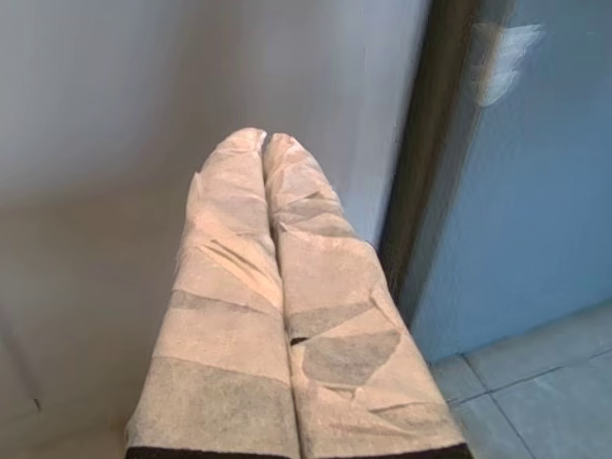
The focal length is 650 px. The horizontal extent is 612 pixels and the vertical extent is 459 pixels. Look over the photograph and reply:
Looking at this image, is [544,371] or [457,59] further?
[544,371]

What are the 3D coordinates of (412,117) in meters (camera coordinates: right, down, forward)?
(0.128, -0.144, 0.861)

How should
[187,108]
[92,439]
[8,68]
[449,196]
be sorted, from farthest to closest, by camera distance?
[92,439], [449,196], [187,108], [8,68]

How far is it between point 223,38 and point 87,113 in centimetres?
15.3

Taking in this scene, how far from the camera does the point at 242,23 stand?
24.73 inches

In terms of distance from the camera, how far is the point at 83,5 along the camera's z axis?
54.1 centimetres

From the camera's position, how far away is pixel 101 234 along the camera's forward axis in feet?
2.463

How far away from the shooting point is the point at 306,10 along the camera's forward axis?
2.141ft

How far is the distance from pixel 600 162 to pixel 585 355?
456mm

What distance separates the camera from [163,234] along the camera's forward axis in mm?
795

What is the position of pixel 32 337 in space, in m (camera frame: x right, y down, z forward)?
(-0.361, 0.142, 0.832)

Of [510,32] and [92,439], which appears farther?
[92,439]

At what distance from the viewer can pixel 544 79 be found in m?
0.757

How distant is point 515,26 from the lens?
677 millimetres

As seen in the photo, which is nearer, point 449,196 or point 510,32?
point 510,32

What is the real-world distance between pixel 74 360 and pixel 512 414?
2.345 ft

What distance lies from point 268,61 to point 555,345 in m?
0.837

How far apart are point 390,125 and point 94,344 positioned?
0.495 metres

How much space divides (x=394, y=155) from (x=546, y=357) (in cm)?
56.7

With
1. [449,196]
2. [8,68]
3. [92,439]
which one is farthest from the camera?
[92,439]

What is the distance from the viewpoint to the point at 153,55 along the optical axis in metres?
0.609

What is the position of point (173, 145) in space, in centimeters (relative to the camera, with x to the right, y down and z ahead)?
(-14.7, -9.2, 70.2)

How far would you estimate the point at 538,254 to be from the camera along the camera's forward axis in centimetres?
105.5
